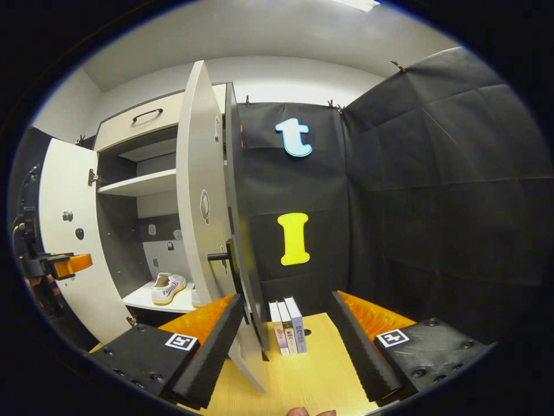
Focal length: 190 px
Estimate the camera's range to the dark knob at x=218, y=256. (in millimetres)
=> 216 mm
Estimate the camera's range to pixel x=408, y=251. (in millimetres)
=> 645 mm
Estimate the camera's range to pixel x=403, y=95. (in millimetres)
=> 541 mm
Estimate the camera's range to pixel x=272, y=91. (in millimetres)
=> 1089 mm
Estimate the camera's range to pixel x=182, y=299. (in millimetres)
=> 503 mm
